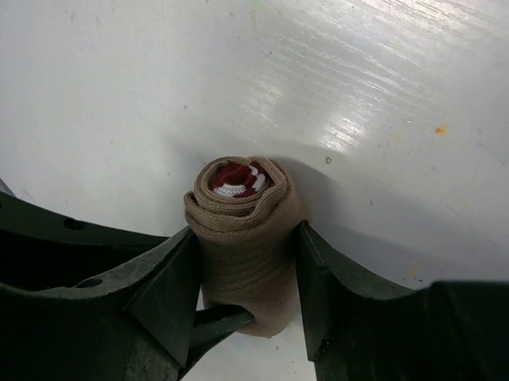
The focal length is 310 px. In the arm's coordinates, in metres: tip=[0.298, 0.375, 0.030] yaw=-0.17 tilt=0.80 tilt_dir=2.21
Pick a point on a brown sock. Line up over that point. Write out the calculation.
Brown sock: pixel (242, 232)
Where the gripper would land: (270, 215)
Gap right in the picture ~ 0.016 m (measured parallel to the ground, though from here the point appears left of the landing spot)
Gap up in the picture ~ 0.013 m (measured parallel to the ground, though from here the point appears below the landing spot)
Picture right, in the arm's axes = (cos(yaw), sin(yaw)) = (cos(-0.17), sin(-0.17)) = (0.986, -0.169)
Picture up, in the arm's axes = (-sin(yaw), cos(yaw)) = (0.169, 0.986)
Move = gap right * picture right + gap up * picture up = 0.016 * (0.986, -0.169) + 0.013 * (0.169, 0.986) = (0.018, 0.010) m
Target = tip + move = (0.298, 0.375) + (0.018, 0.010) = (0.316, 0.385) m
Distance to move = sqrt(0.018**2 + 0.010**2) = 0.021 m
Already lined up (within 0.02 m)? 0.021 >= 0.02, so no
